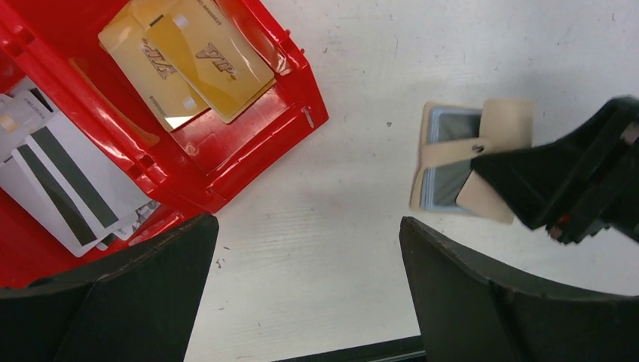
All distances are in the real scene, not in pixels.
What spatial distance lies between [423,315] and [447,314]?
0.077 ft

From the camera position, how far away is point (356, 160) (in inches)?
11.91

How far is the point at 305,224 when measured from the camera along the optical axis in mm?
304

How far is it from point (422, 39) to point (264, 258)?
247 mm

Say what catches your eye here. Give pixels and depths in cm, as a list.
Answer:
- long red plastic tray [255,147]: 24.2 cm

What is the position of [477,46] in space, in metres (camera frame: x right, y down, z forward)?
(0.151, -0.131, 0.305)

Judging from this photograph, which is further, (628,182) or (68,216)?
(68,216)

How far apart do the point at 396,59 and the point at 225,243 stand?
0.23 m

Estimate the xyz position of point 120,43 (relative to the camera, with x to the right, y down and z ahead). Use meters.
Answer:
(-0.148, -0.106, 0.242)

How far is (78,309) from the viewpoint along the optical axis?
0.07 m

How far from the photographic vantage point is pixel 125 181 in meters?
0.26

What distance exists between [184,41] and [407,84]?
0.19 m

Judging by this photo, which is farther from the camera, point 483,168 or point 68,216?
point 483,168

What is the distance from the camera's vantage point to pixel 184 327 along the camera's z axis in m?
0.12

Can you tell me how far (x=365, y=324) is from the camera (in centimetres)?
33.2

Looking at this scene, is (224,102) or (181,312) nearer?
(181,312)

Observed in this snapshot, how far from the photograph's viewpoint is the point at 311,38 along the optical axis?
27.9 cm

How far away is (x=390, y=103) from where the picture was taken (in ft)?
0.98
